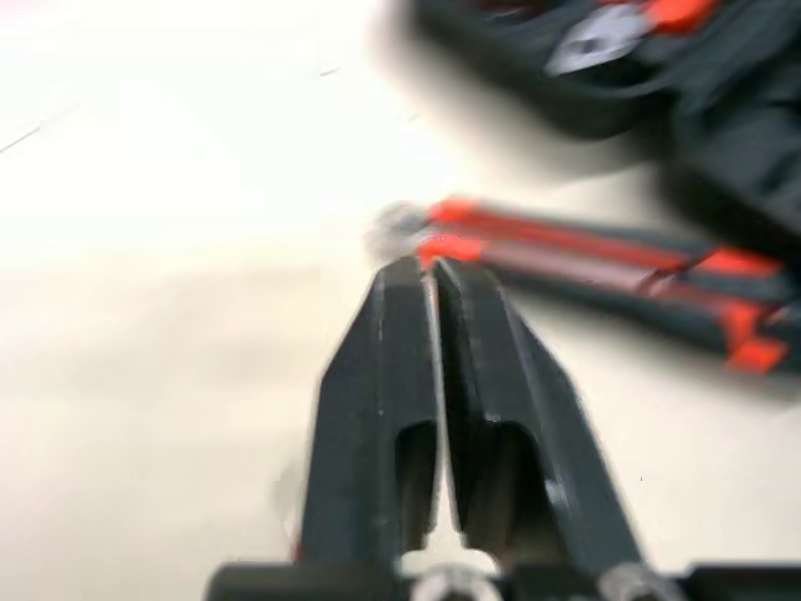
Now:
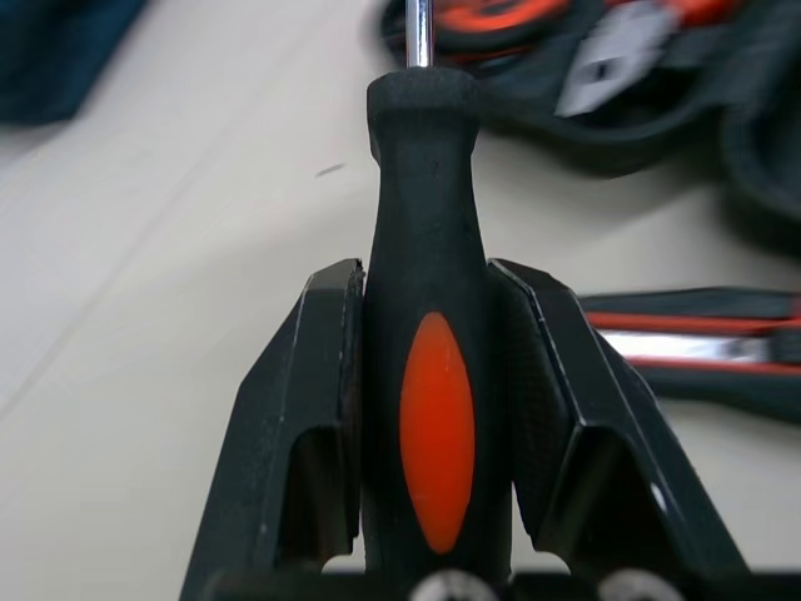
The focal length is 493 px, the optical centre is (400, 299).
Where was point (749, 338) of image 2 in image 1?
[667, 274]
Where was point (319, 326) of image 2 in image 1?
on the gripper
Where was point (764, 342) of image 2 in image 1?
[678, 278]
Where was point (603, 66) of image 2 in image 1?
[586, 42]
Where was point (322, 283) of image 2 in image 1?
on the gripper
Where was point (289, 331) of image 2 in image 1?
on the gripper
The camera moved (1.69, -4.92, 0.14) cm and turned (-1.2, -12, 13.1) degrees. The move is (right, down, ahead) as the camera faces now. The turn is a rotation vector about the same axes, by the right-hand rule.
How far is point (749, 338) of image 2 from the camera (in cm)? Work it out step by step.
Same point in image 1: (667, 274)
Lens distortion: small
Corrected for the turn = (667, 274) rotated by (1.2, 12, -13.1) degrees = (803, 177)
Disparity in y = 177 − 338 = -161 px
Pixels from centre = 177 − 299 = -122 px
Depth = (focal length × move down − pixels from centre × move ahead) / disparity = (493 × (-4.92) − (-122) × 0.14) / (-161) = (-2425.56 − (-17.08)) / (-161) = -2408.48 / (-161) = 15.0 cm
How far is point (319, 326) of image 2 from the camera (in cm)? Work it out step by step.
Same point in image 1: it moves with the camera, so can't triangulate
Estimated depth ≈ 6.7 cm
